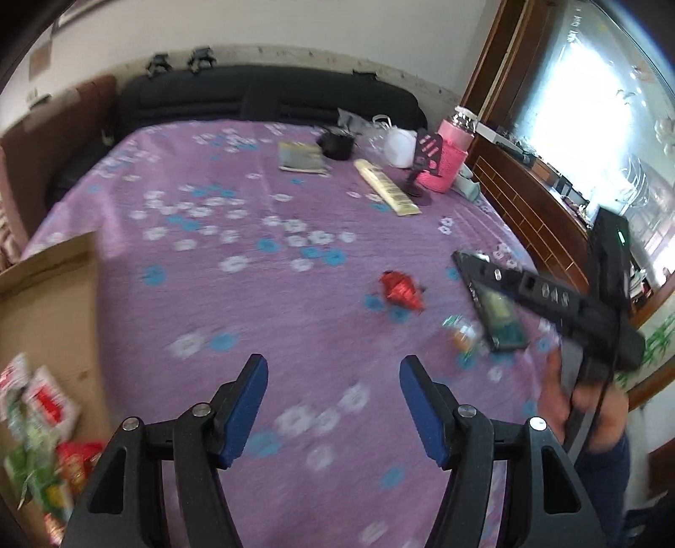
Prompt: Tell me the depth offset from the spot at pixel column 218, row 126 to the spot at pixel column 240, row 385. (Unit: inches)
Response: -14.6

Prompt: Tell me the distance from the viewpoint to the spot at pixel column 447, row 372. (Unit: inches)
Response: 9.1

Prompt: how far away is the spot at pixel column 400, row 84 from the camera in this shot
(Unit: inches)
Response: 47.9

